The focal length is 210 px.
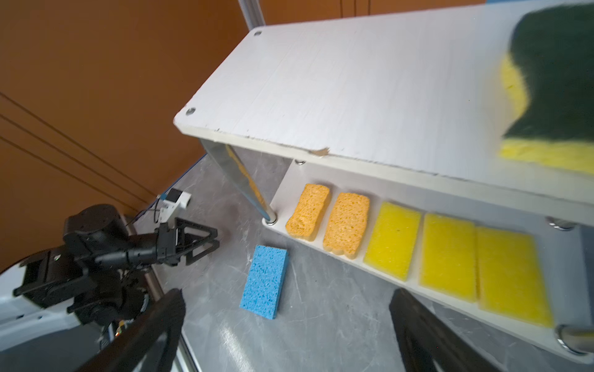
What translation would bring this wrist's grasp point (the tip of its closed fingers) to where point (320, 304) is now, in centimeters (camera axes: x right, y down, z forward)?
(6.2, 18.1, 31.9)

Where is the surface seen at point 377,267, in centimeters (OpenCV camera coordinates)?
(14.7, 13.6, 34.7)

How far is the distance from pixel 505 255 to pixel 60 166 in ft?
3.131

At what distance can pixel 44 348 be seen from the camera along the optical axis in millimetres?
520

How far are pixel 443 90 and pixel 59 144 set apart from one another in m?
0.786

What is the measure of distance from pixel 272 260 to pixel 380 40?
15.92 inches

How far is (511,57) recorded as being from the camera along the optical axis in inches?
5.36

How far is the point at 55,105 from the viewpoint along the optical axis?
48.8cm

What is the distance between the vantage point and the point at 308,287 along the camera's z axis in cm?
43.5

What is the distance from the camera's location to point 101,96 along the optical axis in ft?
1.761

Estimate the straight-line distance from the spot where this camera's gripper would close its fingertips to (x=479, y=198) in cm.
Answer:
12.2

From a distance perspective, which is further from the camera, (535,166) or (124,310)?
(124,310)

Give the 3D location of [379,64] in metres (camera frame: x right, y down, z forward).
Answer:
(0.084, -0.101, 0.195)

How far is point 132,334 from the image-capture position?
2.56 inches

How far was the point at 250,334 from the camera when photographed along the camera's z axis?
16.55 inches

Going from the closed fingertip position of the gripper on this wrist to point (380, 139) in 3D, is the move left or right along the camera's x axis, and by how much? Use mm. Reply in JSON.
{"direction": "right", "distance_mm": 66}

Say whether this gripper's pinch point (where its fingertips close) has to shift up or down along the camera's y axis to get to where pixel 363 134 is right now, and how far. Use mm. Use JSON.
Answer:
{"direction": "up", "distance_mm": 83}

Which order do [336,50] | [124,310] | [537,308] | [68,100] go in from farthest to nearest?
[68,100]
[124,310]
[537,308]
[336,50]

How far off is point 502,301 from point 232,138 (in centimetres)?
40.2

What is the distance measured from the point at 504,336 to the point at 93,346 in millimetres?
825

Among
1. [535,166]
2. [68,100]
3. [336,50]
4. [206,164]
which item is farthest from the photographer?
[206,164]

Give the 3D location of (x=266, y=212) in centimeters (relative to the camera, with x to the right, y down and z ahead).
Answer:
(-4.8, 6.2, 42.8)

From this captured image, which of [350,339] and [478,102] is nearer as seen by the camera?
[478,102]

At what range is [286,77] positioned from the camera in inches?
8.93

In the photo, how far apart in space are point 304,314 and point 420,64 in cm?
42.2

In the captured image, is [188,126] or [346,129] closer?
[346,129]

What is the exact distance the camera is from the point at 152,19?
53.7 cm
